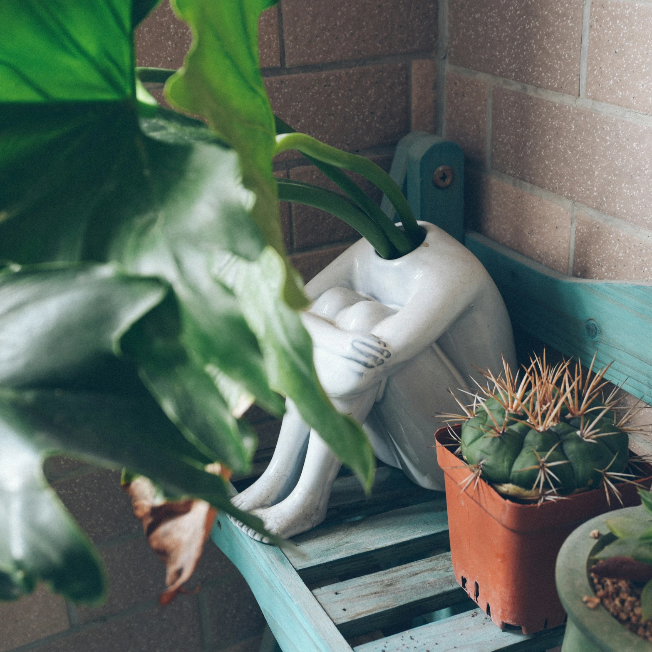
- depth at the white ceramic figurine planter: 620 millimeters
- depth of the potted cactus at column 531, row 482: 564 millimeters
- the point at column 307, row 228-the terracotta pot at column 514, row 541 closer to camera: The terracotta pot at column 514, row 541
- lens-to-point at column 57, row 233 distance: 385 millimeters
